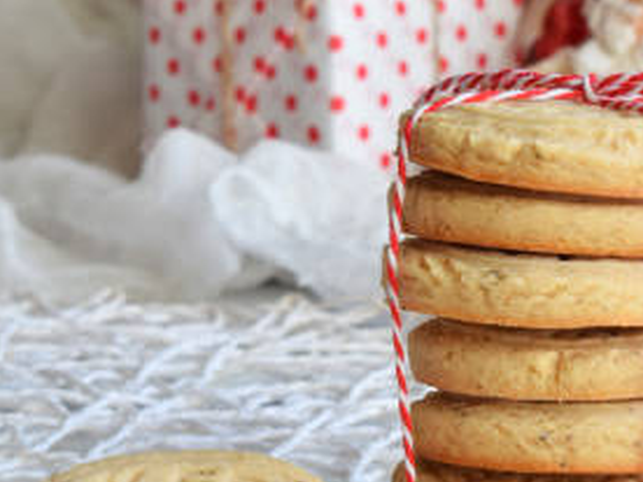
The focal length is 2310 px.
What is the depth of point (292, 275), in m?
0.537
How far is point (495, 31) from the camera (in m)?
0.601
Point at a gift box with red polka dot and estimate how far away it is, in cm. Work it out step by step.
Location: (315, 50)
Endpoints: (147, 68), (516, 26)
Span in pixels = √((516 − 147)² + (68 − 26)²) = 371 px
Actual span ≈ 9.4 cm
Depth = focal length × actual span / span in pixels = 2310 × 9.4 / 371 = 58.5 cm
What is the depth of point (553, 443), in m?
0.361
